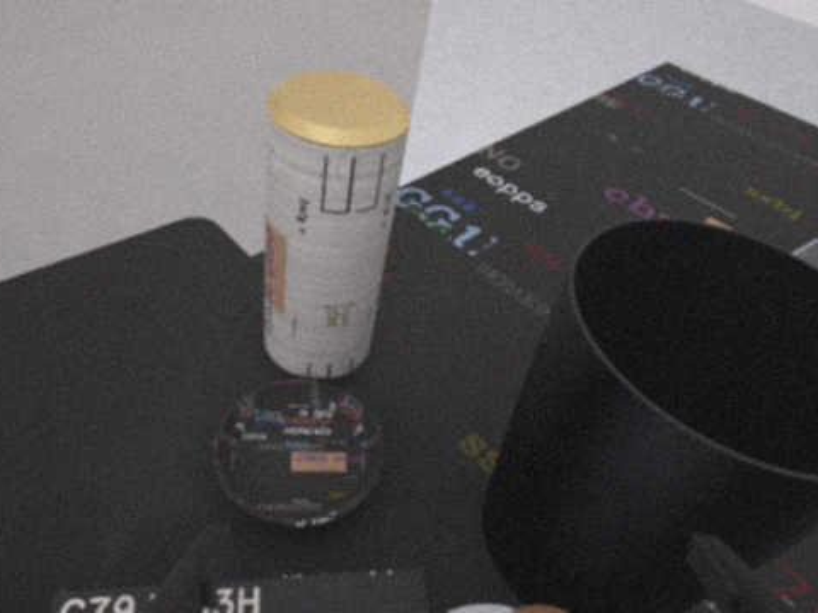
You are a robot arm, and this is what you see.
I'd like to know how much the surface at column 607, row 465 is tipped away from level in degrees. 88°
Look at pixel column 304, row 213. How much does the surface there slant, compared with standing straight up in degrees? 0°
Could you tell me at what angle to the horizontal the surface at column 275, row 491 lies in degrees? 0°
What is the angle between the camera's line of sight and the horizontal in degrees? 43°
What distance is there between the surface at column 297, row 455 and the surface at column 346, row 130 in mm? 139 millimetres
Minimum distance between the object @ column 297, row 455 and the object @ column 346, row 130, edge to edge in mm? 8 millimetres
